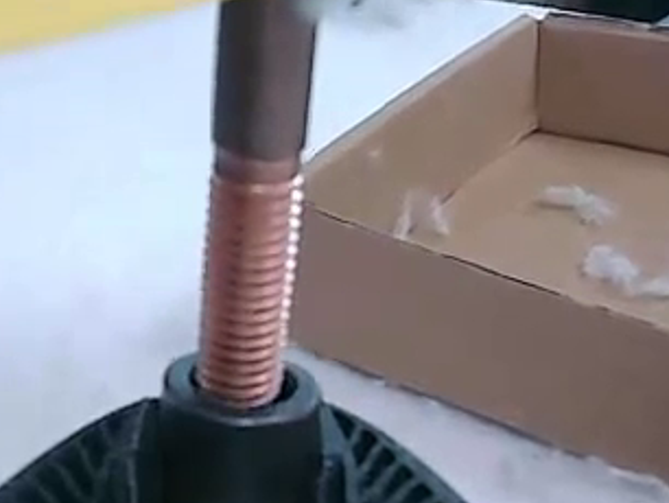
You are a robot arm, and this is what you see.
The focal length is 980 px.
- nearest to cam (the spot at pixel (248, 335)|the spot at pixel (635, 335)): the spot at pixel (248, 335)
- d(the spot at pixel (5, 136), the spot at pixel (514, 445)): 24 centimetres
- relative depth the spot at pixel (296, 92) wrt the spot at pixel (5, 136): -26 centimetres
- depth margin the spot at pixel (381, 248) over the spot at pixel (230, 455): 11 centimetres
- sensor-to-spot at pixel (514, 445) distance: 22 centimetres
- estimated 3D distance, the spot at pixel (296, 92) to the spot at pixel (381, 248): 12 centimetres
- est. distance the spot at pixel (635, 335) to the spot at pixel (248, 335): 10 centimetres
